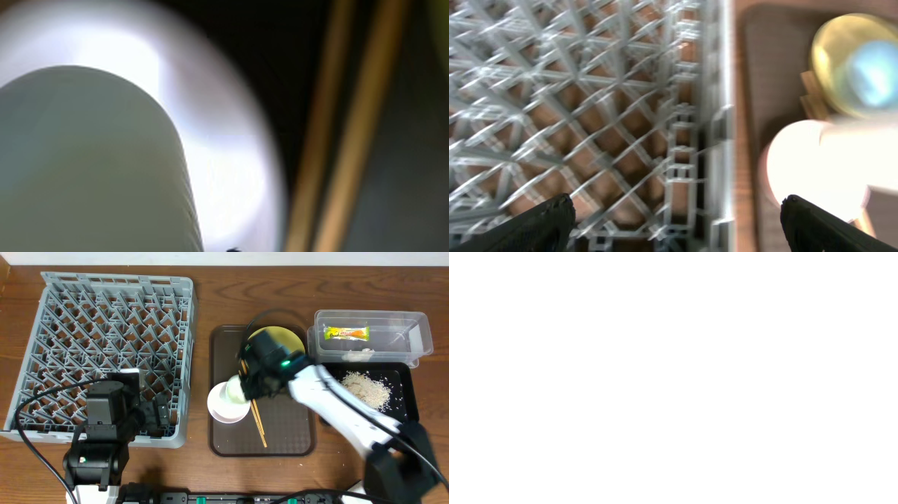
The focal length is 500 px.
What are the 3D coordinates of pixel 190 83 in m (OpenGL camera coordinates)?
(-0.013, 0.017, -0.191)

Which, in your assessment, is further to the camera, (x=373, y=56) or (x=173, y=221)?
(x=373, y=56)

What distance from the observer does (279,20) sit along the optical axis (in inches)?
6.98

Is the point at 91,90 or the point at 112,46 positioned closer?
the point at 91,90

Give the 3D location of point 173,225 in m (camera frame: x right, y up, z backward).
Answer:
(-0.010, -0.018, -0.091)

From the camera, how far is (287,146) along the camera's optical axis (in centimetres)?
18.5

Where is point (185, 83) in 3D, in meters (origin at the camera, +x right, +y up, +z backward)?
(-0.015, 0.016, -0.191)

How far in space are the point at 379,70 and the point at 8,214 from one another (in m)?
0.137

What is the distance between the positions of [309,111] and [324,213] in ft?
0.127

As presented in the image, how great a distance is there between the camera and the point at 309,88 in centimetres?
17.9

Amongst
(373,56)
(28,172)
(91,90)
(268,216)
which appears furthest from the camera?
(268,216)

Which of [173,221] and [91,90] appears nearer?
[173,221]

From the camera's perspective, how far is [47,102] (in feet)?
0.345

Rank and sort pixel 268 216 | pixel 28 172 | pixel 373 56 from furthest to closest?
pixel 268 216 → pixel 373 56 → pixel 28 172

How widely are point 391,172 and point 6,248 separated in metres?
0.147

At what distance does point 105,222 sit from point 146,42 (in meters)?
0.126

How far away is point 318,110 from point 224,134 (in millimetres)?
37

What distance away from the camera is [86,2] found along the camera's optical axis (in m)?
0.195

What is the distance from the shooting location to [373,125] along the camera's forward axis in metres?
0.176

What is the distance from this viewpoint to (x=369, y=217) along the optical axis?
0.184m

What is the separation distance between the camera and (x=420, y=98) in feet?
0.562

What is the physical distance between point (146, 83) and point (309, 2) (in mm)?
70

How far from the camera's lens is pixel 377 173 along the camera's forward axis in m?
0.180
